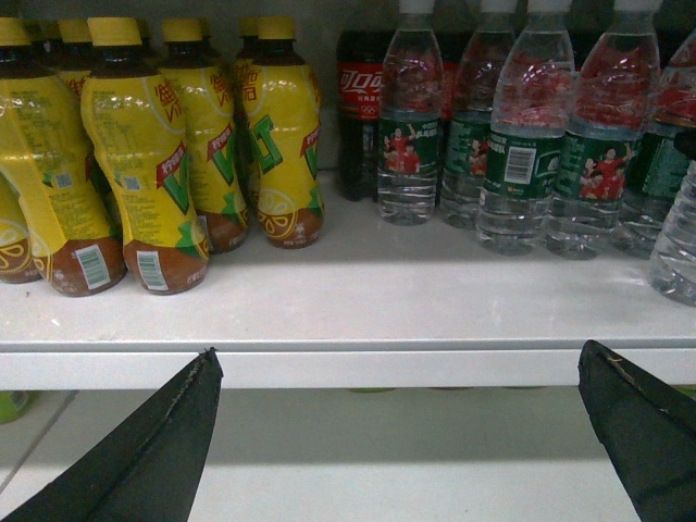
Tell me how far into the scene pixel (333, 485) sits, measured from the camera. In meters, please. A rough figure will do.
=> It's about 0.49 meters away.
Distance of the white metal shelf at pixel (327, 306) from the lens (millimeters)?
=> Close to 357 millimeters.
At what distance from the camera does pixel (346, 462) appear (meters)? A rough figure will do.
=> Maybe 0.52 meters.
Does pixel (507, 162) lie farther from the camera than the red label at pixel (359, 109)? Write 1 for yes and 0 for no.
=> 0
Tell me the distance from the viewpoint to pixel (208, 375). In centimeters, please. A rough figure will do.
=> Somewhere near 9 centimeters.
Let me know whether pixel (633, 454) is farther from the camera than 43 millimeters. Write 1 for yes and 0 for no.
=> 1
